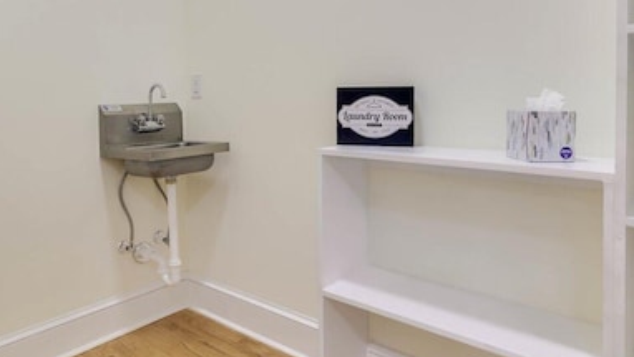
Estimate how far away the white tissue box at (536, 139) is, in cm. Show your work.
Edge pixels: (506, 137), (575, 137)
Real size ≈ 17.2 cm
Size in pixels = 575 - 506 = 69 px
Focal length ≈ 470 px
Distance from the camera = focal length × real size / size in pixels = 470 × 17.2 / 69 = 117.2 cm
